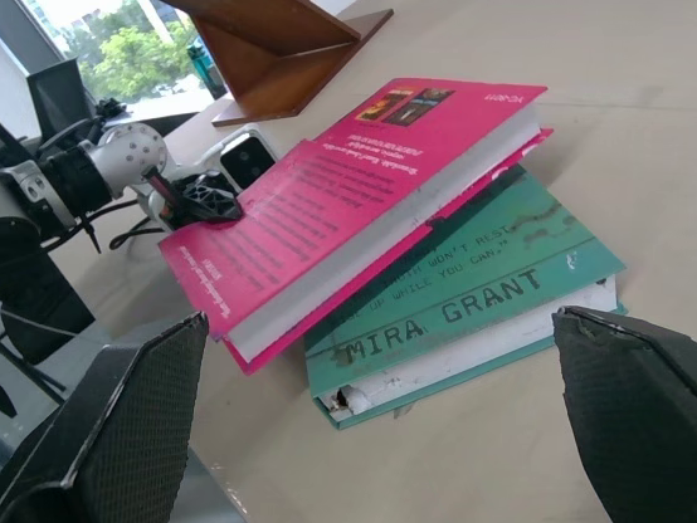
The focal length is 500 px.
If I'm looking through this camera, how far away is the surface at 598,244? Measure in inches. Roughly 9.7 in from the viewpoint.
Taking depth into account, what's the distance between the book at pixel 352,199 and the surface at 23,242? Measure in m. ~0.289 m
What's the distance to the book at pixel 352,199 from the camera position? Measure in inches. Looks like 11.1 in.
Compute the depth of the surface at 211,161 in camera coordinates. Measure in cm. Close to 42.3 cm.
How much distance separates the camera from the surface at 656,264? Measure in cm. Roughly 24.5 cm.
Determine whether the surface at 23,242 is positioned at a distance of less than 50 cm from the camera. yes
